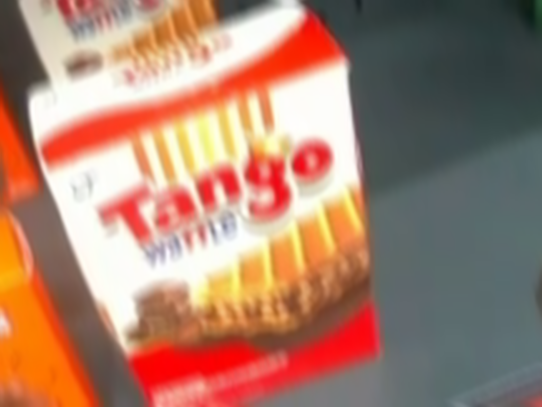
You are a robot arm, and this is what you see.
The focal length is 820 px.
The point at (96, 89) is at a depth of 26.8cm.
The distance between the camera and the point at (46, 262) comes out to 42.4cm.
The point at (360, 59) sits 53.3cm from the camera.
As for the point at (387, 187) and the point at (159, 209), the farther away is the point at (387, 187).
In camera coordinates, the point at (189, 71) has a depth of 26.5cm.
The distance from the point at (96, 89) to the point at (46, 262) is 18.1cm.
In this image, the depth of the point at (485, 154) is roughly 43.8cm.
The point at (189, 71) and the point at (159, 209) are 4.4cm apart.
